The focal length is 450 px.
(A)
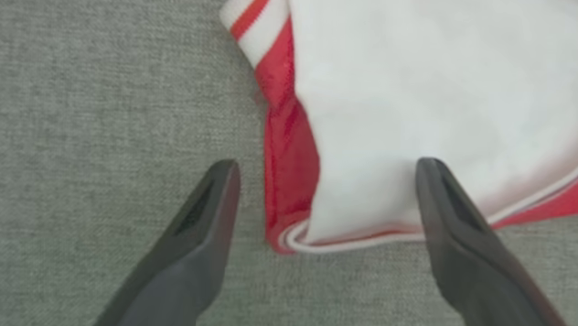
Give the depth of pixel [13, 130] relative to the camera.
4.7 inches
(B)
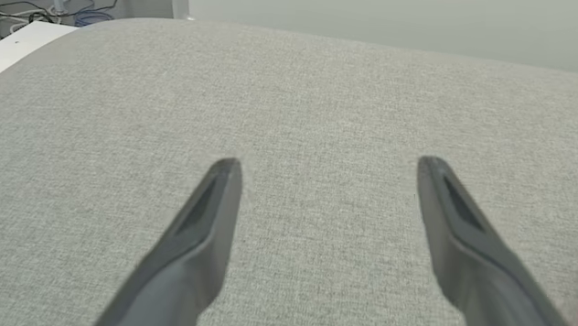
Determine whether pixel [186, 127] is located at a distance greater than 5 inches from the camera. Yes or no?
yes
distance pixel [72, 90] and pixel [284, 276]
9.7 inches
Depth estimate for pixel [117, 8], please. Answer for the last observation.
54.9 inches
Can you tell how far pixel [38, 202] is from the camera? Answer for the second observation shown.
10.4 inches
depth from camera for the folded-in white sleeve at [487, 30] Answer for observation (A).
5.0 inches
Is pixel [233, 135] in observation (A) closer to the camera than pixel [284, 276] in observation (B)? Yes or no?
yes
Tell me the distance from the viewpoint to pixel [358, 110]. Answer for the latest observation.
13.5 inches
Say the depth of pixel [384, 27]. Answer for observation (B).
27.5 inches
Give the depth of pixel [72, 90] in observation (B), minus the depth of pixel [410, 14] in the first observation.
9.4 inches
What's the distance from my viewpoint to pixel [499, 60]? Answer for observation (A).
5.0 inches
